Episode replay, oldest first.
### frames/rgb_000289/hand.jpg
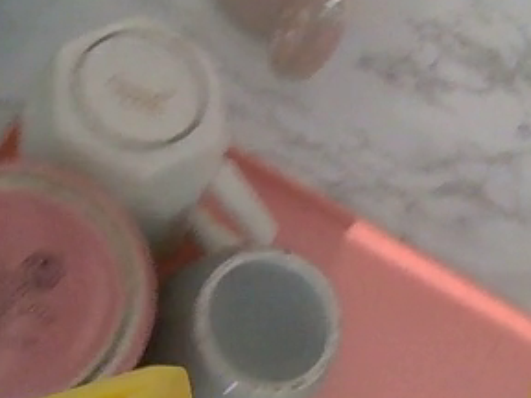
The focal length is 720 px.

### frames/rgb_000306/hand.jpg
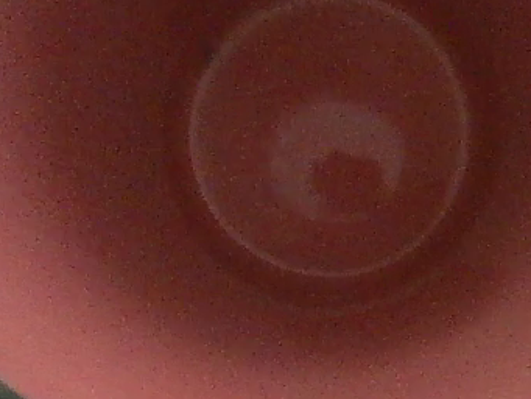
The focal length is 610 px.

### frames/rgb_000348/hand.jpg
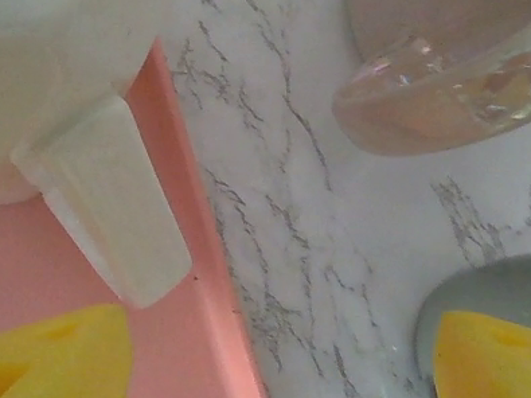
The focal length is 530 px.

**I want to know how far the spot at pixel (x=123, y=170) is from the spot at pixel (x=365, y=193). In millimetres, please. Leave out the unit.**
124

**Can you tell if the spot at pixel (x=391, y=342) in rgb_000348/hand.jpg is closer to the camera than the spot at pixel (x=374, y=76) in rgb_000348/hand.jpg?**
no

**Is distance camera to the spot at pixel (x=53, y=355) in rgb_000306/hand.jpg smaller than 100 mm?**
yes

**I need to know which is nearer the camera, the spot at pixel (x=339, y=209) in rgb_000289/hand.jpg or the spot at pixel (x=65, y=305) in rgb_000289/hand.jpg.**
spot at pixel (x=65, y=305) in rgb_000289/hand.jpg

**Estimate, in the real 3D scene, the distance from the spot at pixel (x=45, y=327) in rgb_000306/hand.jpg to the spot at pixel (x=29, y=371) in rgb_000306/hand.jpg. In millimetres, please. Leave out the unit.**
9

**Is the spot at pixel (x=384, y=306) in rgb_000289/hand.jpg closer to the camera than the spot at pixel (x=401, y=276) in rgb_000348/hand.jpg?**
no

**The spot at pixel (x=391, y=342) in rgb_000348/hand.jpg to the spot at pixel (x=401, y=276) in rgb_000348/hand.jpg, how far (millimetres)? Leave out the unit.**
25

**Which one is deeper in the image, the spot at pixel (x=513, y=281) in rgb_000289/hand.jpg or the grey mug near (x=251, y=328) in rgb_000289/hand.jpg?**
spot at pixel (x=513, y=281) in rgb_000289/hand.jpg

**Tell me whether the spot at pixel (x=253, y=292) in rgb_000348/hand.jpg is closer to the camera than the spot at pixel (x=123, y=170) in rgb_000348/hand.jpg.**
no

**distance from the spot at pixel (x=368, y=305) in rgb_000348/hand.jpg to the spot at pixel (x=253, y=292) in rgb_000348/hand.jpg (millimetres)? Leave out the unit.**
47

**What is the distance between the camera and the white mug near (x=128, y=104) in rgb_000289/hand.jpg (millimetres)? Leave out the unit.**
258

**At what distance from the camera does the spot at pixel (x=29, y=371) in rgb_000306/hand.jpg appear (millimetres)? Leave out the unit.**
55

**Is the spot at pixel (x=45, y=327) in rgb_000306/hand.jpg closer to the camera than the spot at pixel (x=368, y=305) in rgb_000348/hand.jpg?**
yes

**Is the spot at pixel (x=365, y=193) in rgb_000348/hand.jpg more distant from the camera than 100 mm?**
yes

